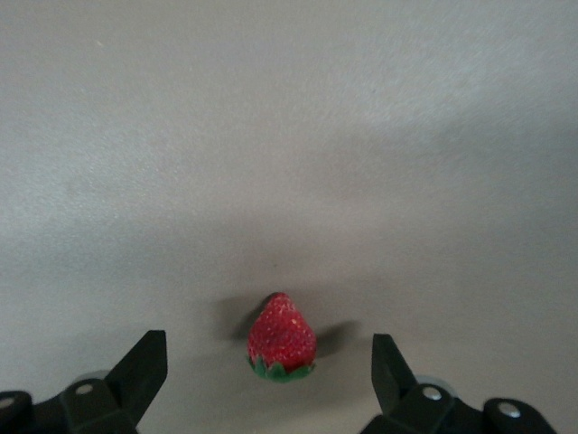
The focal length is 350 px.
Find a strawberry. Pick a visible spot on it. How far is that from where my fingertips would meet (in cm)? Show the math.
Where the fingertips would meet: at (269, 353), depth ≈ 16.4 cm
Strawberry: at (282, 345), depth ≈ 14.8 cm
Forward = object depth - fingertip depth = 14.8 - 16.4 = -1.6 cm
Right of the fingertips ≈ 0.6 cm
Down from the fingertips ≈ -1.0 cm
Total distance = √(forward² + right² + down²) = √((-1.6)² + 0.6² + (-1.0)²) = 2.0 cm
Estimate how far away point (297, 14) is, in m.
0.15
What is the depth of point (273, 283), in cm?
16.7
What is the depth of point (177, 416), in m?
0.18
